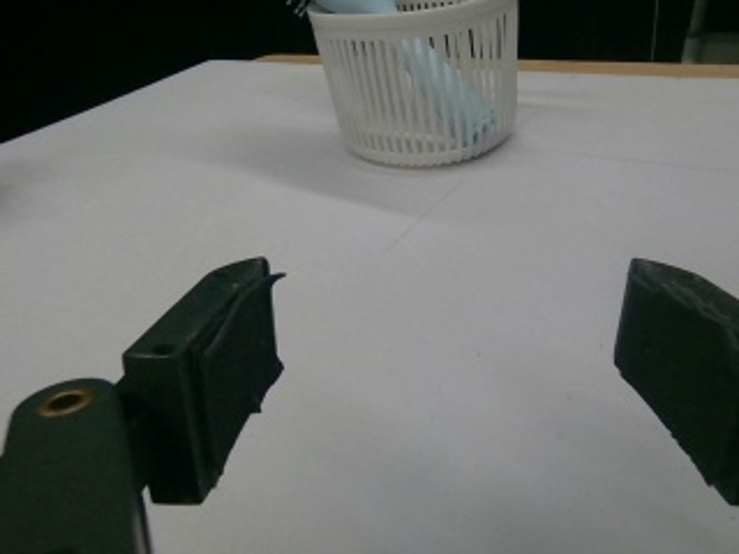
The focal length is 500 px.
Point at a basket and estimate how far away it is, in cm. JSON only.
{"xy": [419, 63], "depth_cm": 28.5}
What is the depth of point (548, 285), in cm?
21.7
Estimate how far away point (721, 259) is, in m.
0.213
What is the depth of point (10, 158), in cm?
46.5
